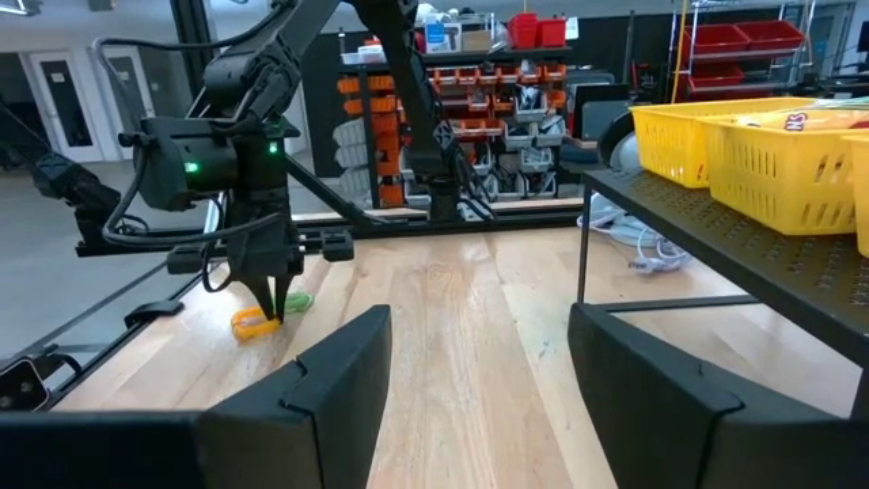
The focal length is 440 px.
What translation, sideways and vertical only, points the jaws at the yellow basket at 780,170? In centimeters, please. right: 17.1, up: 1.3
